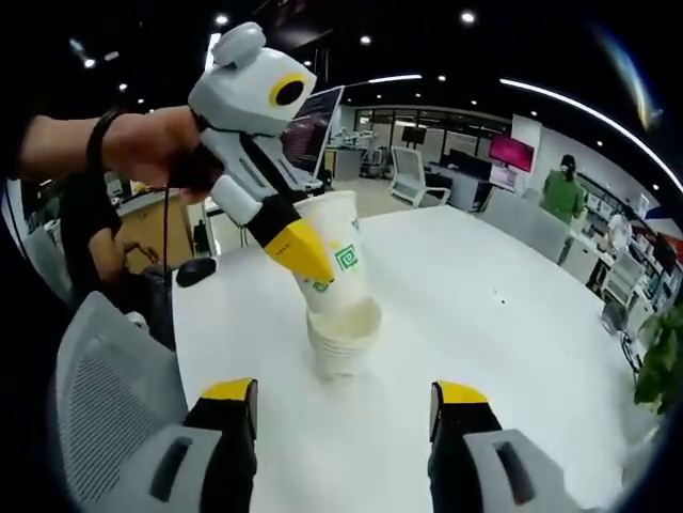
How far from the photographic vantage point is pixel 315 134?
1.494 ft

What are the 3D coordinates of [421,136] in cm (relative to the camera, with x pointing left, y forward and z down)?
(-147.5, 345.7, -256.6)

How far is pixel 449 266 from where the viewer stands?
524 mm

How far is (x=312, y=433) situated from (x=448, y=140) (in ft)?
18.165

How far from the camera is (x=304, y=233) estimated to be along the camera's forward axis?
0.138 metres

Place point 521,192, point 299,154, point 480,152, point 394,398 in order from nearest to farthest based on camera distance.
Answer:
1. point 394,398
2. point 299,154
3. point 521,192
4. point 480,152

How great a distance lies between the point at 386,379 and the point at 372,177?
5332 mm

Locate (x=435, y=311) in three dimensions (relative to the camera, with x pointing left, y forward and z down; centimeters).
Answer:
(-17.2, 38.4, 7.1)

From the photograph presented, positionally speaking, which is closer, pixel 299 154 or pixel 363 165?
pixel 299 154

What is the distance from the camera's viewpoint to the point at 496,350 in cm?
30.5

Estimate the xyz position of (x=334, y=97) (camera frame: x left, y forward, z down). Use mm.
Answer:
(17, 386, -389)

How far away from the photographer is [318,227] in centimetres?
15.2

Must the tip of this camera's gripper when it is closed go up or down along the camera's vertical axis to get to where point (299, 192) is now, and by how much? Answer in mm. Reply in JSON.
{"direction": "up", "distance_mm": 118}

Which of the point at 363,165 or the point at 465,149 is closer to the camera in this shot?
the point at 465,149

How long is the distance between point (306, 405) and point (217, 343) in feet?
0.548

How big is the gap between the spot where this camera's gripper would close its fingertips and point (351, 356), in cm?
8.0

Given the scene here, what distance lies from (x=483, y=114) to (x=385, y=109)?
2.588 m

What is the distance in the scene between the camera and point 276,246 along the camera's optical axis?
13.5 cm

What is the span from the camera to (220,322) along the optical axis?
1.072 ft

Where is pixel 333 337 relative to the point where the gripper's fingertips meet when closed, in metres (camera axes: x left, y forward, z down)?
(0.019, 0.064, 0.001)

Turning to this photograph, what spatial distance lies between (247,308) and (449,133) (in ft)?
17.971

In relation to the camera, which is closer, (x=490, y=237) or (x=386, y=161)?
(x=490, y=237)

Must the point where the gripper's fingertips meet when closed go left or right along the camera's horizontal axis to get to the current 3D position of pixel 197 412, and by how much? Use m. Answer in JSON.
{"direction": "left", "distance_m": 0.068}

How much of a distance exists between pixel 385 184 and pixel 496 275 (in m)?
4.705

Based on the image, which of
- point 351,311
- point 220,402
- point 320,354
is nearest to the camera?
point 220,402

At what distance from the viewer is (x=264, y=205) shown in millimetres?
124

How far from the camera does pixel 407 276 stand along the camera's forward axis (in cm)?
47.4
